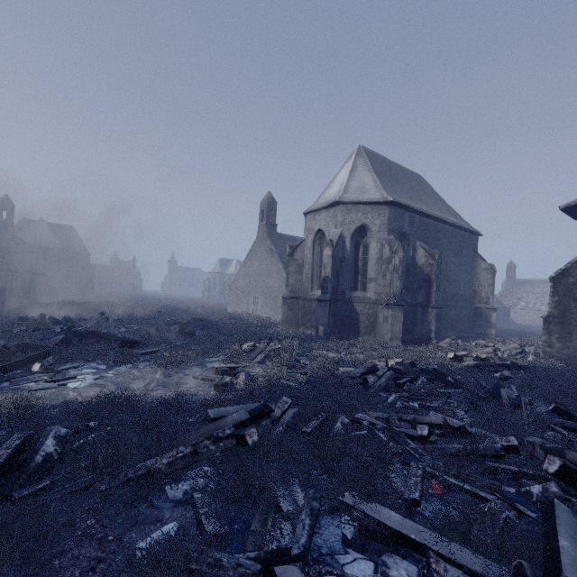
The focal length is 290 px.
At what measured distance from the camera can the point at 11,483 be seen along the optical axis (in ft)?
10.6

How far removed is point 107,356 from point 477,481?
952cm

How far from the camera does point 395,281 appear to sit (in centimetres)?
1409

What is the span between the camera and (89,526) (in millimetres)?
2744

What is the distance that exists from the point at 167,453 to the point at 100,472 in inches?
27.5

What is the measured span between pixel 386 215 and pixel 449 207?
8.87 metres

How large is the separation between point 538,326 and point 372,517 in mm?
61384

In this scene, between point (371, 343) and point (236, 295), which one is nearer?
point (371, 343)

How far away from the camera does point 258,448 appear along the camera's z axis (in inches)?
151

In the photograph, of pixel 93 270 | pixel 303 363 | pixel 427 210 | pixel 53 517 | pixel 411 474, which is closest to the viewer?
pixel 53 517

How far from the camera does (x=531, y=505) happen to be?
3338mm

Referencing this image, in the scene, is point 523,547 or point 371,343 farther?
point 371,343

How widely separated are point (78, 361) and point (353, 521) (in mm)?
8276

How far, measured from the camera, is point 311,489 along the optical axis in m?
3.27

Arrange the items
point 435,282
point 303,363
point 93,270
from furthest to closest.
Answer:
point 93,270, point 435,282, point 303,363

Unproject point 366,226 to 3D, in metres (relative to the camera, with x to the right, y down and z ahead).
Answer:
(4.16, -3.29, 15.38)

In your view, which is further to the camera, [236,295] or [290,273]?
[236,295]

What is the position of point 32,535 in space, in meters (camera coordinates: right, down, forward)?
(-2.06, 1.98, 2.32)

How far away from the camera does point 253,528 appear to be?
107 inches

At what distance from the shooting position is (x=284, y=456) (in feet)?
12.6

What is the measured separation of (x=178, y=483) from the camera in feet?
11.1

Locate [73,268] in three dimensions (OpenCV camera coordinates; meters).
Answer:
(-36.29, -3.42, 48.69)

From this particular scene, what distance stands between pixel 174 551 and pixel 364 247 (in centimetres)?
1504
